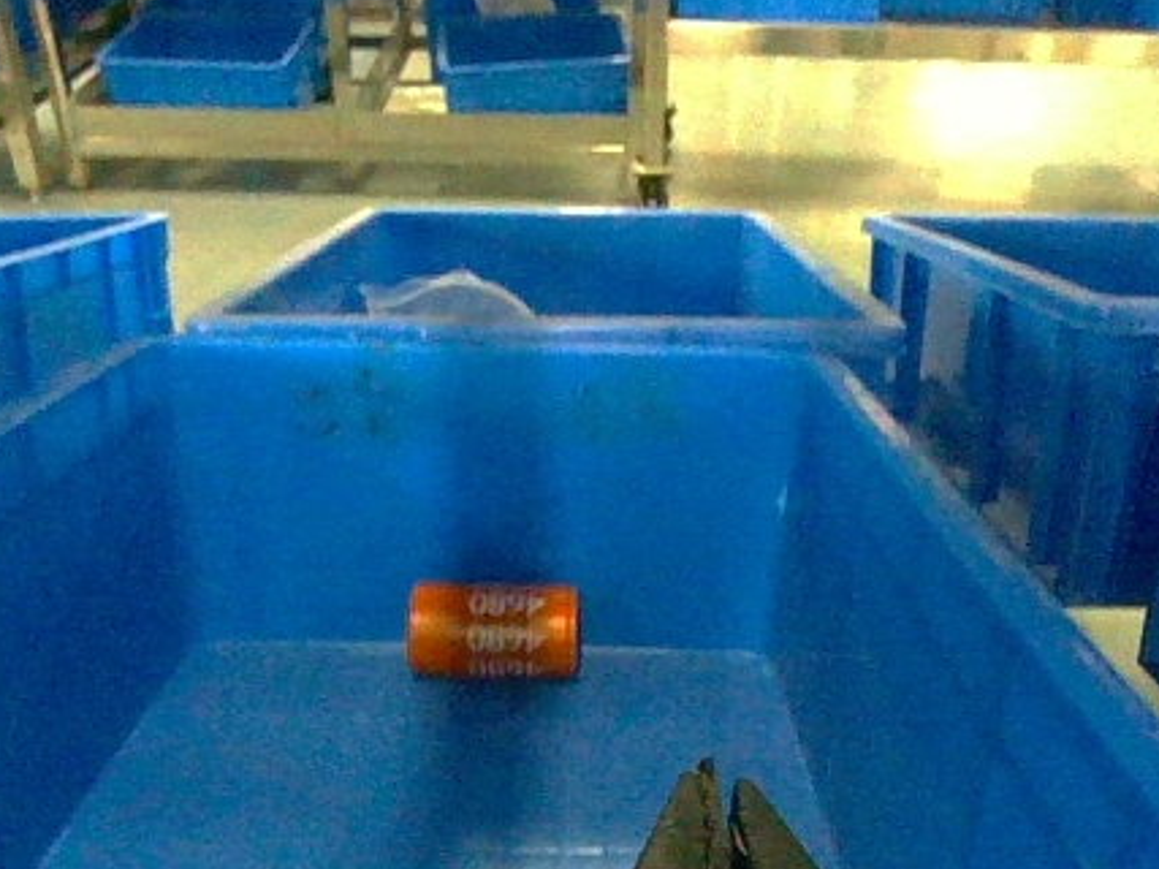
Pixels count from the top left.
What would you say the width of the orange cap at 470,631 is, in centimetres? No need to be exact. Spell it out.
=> Four centimetres.
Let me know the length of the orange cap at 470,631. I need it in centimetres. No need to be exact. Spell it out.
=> Eight centimetres.
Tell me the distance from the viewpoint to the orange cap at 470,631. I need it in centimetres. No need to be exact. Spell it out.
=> Fifty-one centimetres.
